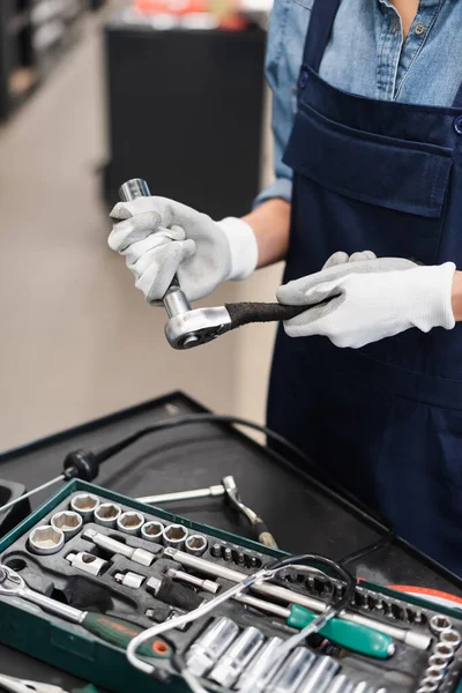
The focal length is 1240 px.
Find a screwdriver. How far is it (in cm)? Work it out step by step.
Position in the image: (329, 630)
Opposite edges: (235, 596), (394, 650)
Size in pixels = sqrt((394 - 235)^2 + (650 - 596)^2) = 168 px
True size ≈ 15.5 cm
Distance = focal length * true size / size in pixels = 1240 * 15.5 / 168 = 114.4 cm
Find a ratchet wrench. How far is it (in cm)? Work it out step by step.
Position in the image: (205, 319)
Opposite edges: (119, 194), (235, 328)
Size in pixels = sqrt((235 - 119)^2 + (328 - 194)^2) = 177 px
True size ≈ 18.1 cm
Distance = focal length * true size / size in pixels = 1240 * 18.1 / 177 = 126.8 cm
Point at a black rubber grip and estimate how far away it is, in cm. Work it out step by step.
Position in the image: (260, 312)
Opposite edges: (229, 313), (306, 308)
Size in pixels = sqrt((306 - 229)^2 + (313 - 308)^2) = 77 px
True size ≈ 8.1 cm
Distance = focal length * true size / size in pixels = 1240 * 8.1 / 77 = 130.4 cm
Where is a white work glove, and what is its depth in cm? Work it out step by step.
Position in the image: (370, 299)
Opposite edges: (280, 302), (451, 292)
Size in pixels = sqrt((451 - 280)^2 + (302 - 292)^2) = 171 px
True size ≈ 18.6 cm
Distance = focal length * true size / size in pixels = 1240 * 18.6 / 171 = 134.9 cm
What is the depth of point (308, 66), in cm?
150.5
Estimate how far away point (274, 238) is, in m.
1.643
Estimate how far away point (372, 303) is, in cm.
133.7
